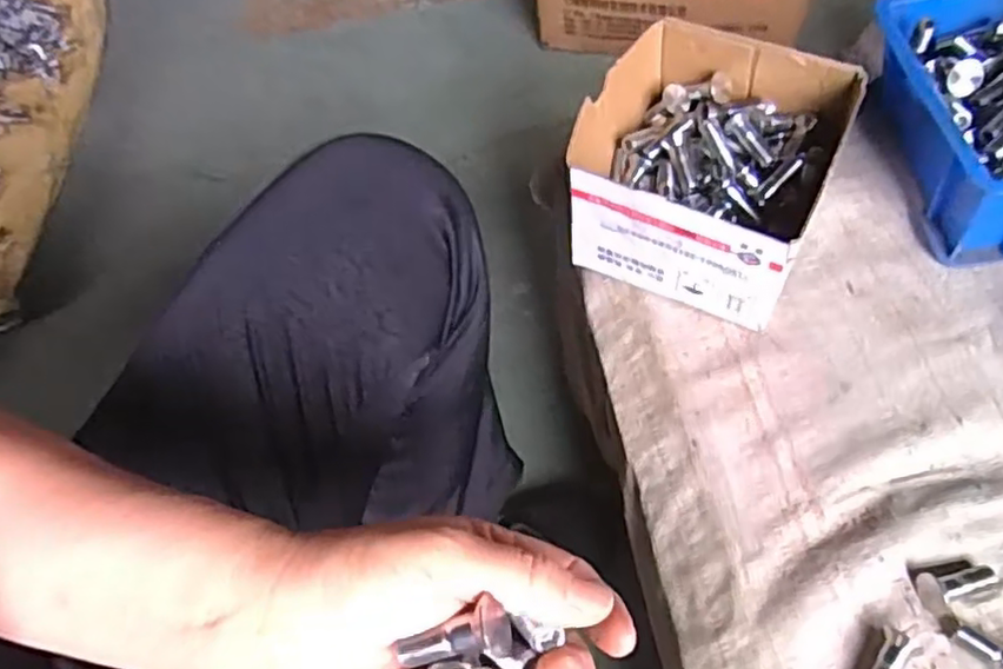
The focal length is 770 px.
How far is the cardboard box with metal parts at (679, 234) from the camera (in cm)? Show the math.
Edges: (744, 36), (650, 293)
True size ≈ 16.7 cm
Size in pixels = √((744 - 650)² + (293 - 36)²) = 274 px
Distance from the camera = focal length × true size / size in pixels = 770 × 16.7 / 274 = 46.9 cm
